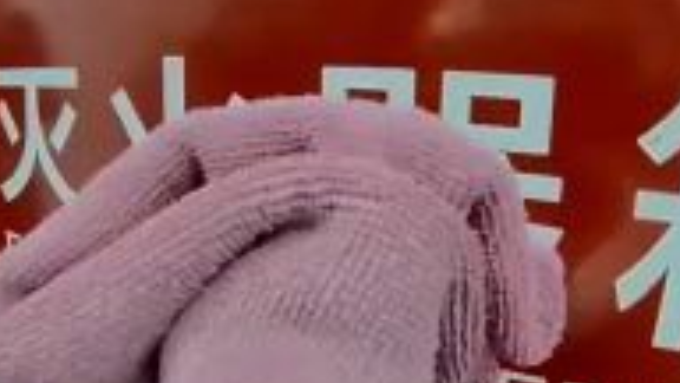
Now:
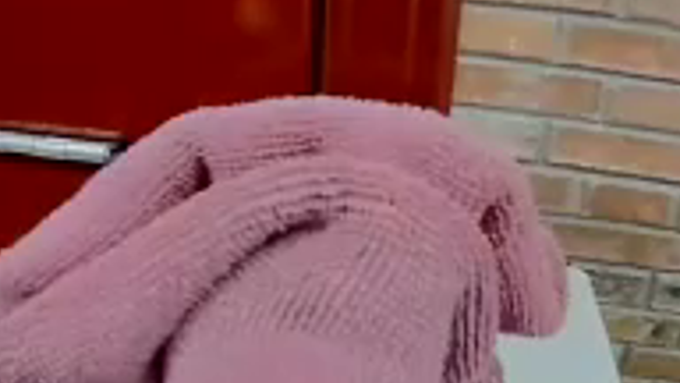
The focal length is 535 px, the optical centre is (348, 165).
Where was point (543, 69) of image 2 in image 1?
out of view
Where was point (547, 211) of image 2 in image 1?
out of view
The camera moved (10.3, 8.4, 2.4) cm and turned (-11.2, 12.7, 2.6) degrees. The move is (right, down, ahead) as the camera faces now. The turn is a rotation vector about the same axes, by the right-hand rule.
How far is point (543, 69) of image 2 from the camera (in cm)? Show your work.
In image 1: out of view, so can't triangulate
Depth: about 55.4 cm
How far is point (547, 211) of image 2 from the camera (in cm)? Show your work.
In image 1: out of view, so can't triangulate
Depth: about 60.9 cm
